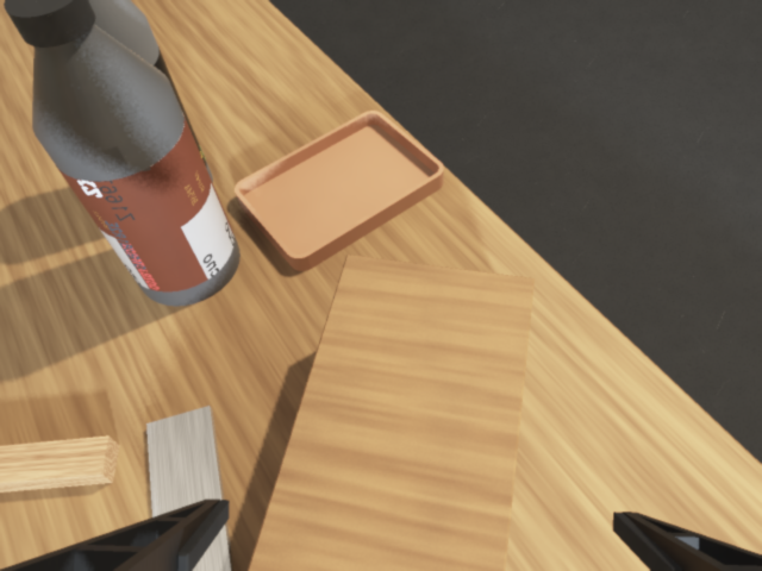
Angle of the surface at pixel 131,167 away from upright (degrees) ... 0
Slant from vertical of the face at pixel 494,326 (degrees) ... 90
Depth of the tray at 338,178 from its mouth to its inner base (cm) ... 1.0
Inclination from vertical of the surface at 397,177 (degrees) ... 90
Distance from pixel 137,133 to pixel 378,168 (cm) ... 17.9
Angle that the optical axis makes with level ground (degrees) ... 55
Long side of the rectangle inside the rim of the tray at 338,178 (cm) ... 11.1
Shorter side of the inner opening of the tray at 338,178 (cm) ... 7.6
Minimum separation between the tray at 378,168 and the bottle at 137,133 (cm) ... 1.6
